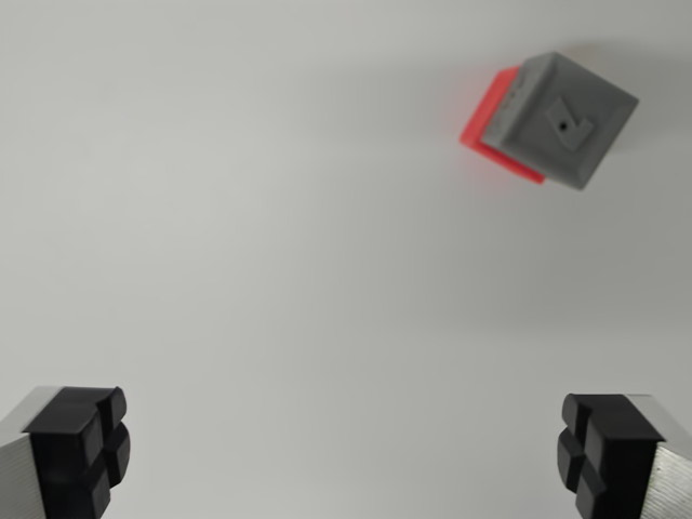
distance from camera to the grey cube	295 mm
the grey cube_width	68 mm
